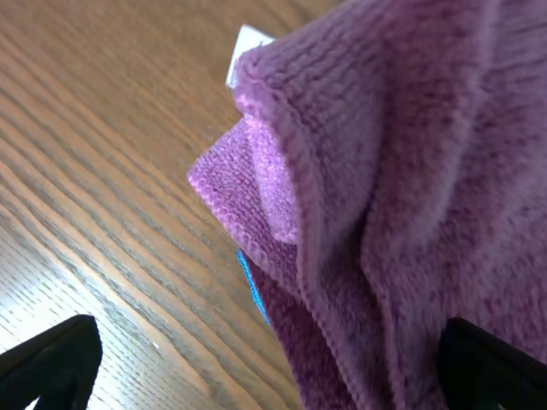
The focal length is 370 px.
How much distance separates the camera from pixel x=8, y=319? In inches, please. Answer: 7.8
How far does pixel x=35, y=16 lie from the point of view of this shot? In inches, please. Answer: 8.1
How much is the distance from pixel x=535, y=376 to pixel x=35, y=16? In inches, please. Answer: 10.6
What distance is pixel x=68, y=283 from the camera at? In inches, please. Answer: 8.0
Depth ordering question: pixel x=40, y=265 in front of pixel x=535, y=376 relative to the camera? Answer yes or no. Answer: No.
what is distance of pixel x=38, y=138 to the camera
In inches, please. Answer: 8.0
camera to pixel x=165, y=349 distance pls
In inches, please. Answer: 8.3
Now find how far pixel x=68, y=283 is from pixel x=40, y=265. In inches, please. Answer: 0.7
